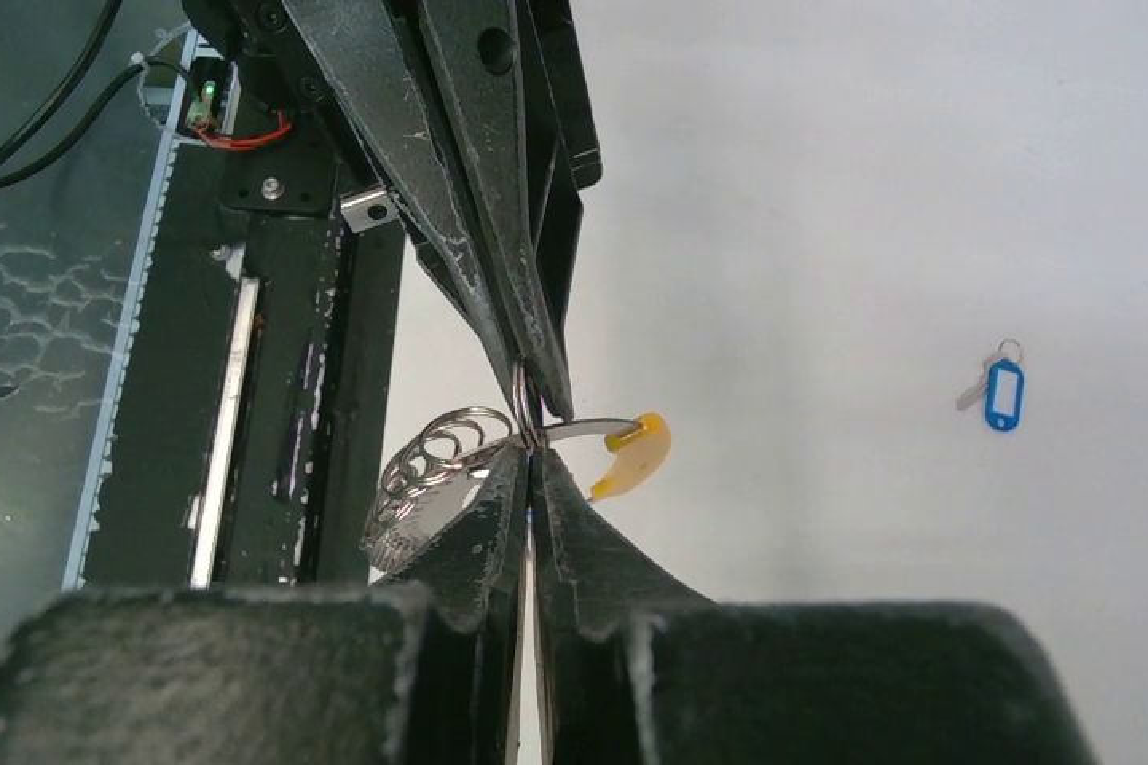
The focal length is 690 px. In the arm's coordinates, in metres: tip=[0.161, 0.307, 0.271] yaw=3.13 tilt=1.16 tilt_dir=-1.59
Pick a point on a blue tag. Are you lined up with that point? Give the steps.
Blue tag: at (1002, 375)
Going straight down, the gripper lands at: (517, 533)
Error right in the image ~ 0.319 m
Error up in the image ~ 0.101 m
Image right, in the arm's axes = (cos(yaw), sin(yaw)) = (cos(3.13), sin(3.13)) = (-1.000, 0.012)
Image up, in the arm's axes = (-sin(yaw), cos(yaw)) = (-0.012, -1.000)
Move = error right * image right + error up * image up = 0.319 * (-1.000, 0.012) + 0.101 * (-0.012, -1.000) = (-0.320, -0.097) m
New position = tip + move = (0.161, 0.307) + (-0.320, -0.097) = (-0.159, 0.210) m
Distance to move = sqrt((-0.320)**2 + (-0.097)**2) = 0.334 m
Lined up (within 0.02 m)? 0.334 >= 0.02, so no
